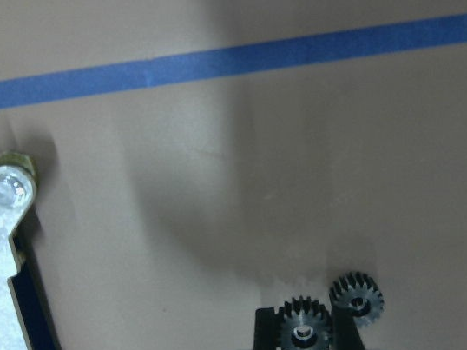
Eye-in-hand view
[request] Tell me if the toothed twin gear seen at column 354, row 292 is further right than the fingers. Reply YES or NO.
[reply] YES
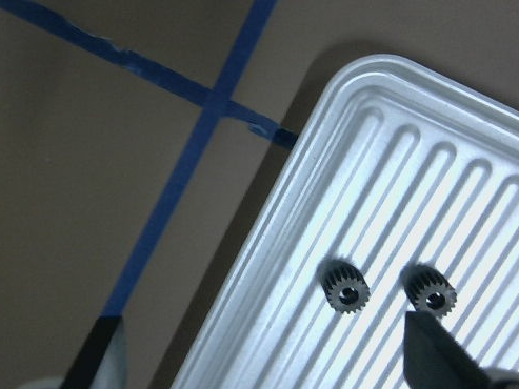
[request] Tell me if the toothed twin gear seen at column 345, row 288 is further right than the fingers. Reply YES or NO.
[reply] YES
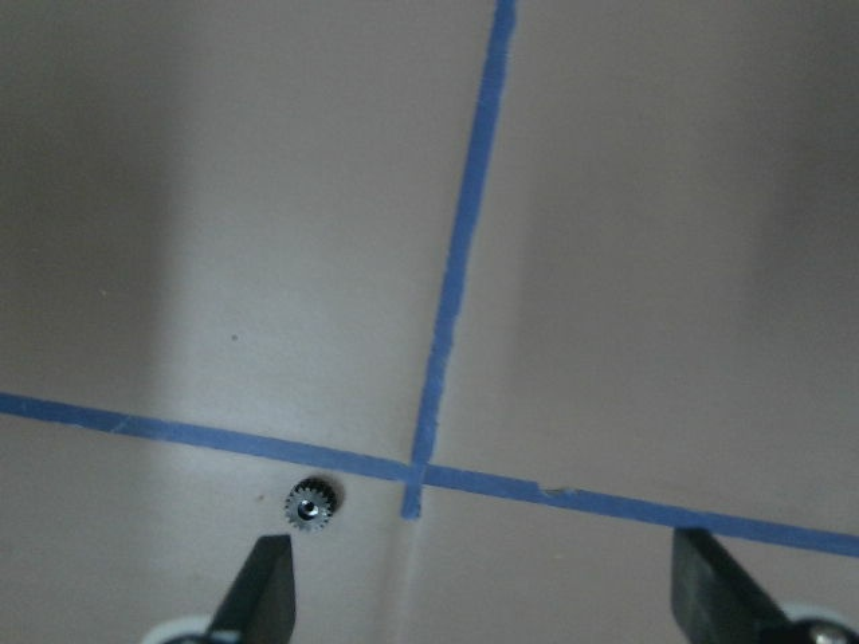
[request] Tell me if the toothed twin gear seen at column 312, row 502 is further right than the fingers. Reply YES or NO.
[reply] NO
